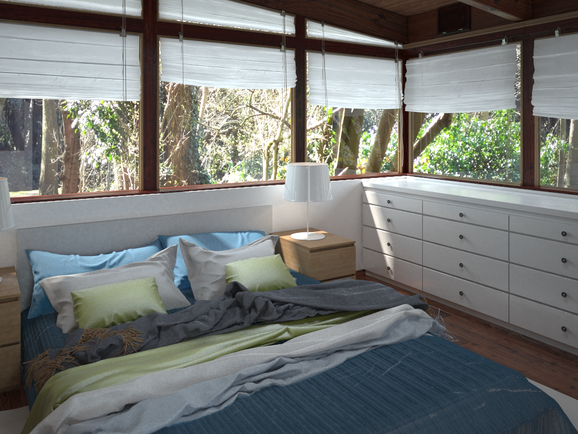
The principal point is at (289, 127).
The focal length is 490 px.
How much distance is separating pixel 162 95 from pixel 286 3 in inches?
56.4

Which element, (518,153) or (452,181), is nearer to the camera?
(518,153)

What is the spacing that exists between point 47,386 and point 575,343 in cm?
291

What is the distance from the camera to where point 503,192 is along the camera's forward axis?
3905 mm

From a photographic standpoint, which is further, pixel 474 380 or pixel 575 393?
pixel 575 393

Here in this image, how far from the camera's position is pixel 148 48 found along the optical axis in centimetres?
374

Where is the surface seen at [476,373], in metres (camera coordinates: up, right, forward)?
(-1.09, 0.83, 2.19)

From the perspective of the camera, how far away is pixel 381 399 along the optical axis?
1.98 m

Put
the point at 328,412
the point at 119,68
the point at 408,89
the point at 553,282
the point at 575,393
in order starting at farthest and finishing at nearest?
the point at 408,89, the point at 119,68, the point at 553,282, the point at 575,393, the point at 328,412

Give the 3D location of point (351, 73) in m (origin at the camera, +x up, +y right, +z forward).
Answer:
(0.52, 0.61, 4.76)

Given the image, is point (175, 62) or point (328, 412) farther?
point (175, 62)

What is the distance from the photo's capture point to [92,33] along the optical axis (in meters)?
3.52

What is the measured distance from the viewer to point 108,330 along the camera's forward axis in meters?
2.47

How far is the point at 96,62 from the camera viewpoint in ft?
11.6

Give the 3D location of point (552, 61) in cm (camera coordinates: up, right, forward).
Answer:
(51, 201, 376)

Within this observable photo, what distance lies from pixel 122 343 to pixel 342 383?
1.04 meters

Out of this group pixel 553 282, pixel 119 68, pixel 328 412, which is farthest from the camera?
pixel 119 68

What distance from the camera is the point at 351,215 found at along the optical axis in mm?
4617

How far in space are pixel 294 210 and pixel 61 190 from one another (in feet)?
6.11

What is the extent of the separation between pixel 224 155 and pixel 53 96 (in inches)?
53.9

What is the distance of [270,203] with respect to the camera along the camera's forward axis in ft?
13.6

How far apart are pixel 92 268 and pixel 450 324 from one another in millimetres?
2459

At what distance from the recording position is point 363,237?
4651mm
